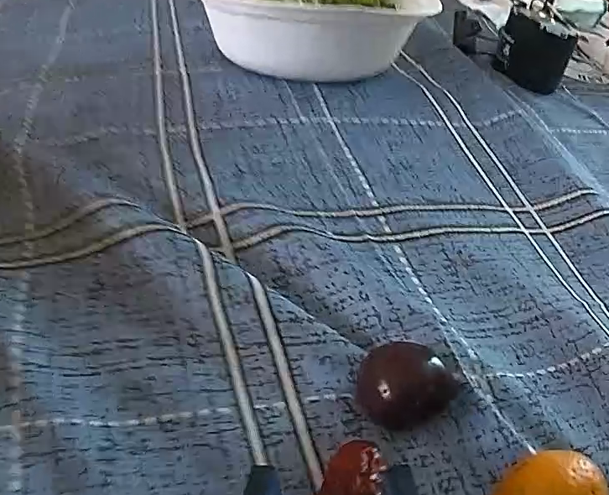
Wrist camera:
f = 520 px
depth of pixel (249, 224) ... 198mm
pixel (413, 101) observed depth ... 294mm
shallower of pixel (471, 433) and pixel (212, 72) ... Pixel (471, 433)
